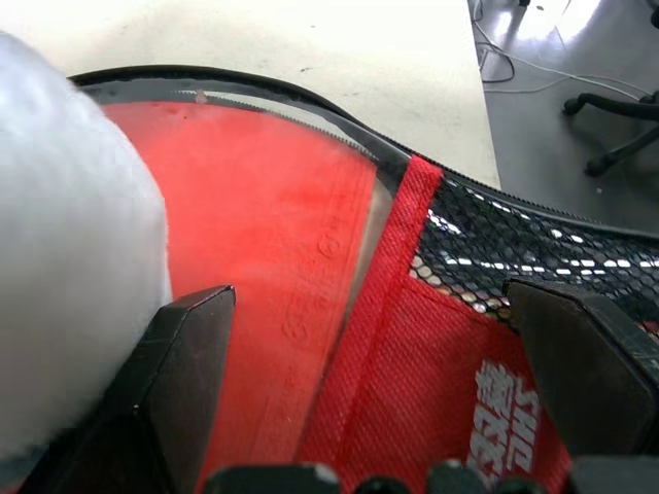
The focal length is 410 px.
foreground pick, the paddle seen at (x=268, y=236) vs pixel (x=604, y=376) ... pixel (x=604, y=376)
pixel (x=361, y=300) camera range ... 10.9 cm
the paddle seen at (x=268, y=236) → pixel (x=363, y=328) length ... 3.9 cm
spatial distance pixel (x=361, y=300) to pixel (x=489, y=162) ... 9.4 cm
